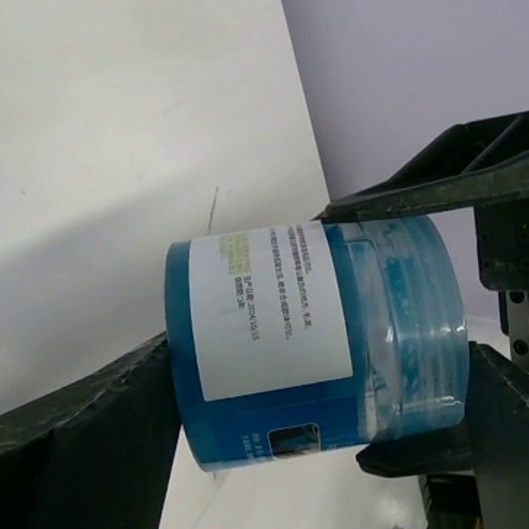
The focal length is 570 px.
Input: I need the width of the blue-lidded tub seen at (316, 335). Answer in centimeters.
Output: My estimate is 6.9 cm.
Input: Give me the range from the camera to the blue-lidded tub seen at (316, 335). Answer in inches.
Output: The blue-lidded tub seen at (316, 335) sits about 5.1 in away.
